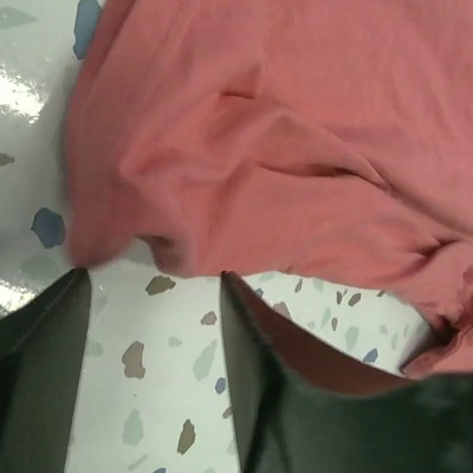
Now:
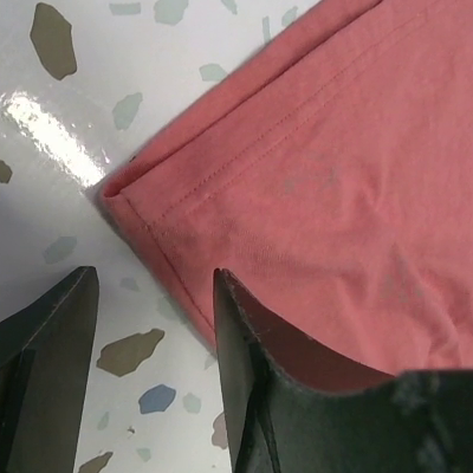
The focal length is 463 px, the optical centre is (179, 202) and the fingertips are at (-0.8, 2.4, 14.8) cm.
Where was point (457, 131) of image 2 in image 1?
[330, 18]
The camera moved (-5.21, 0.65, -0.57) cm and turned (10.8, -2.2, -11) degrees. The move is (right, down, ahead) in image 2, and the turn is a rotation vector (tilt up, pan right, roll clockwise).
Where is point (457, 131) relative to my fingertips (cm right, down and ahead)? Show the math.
Same point in image 1: (330, 18)
Lens distortion: small
With the camera's turn undone = (330, 18) rotated by (-10.8, 2.2, 11) degrees = (365, 143)
Shift in x = 365 − 457 = -92 px
Pixels from centre = 365 − 179 = 186 px
Depth = (focal length × move right − pixels from centre × move ahead) / shift = (463 × (-5.21) − 186 × (-0.57)) / (-92) = (-2412.23 − (-106.02)) / (-92) = -2306.21 / (-92) = 25.1 cm
Right of the camera ≈ 15.3 cm
Down from the camera ≈ -3.9 cm
From the fingertips = (right, down, depth) − fingertips = (15.3, -3.9, 25.1) − (-0.8, 2.4, 14.8) = (16.1, -6.3, 10.3) cm
Between the fingers? no
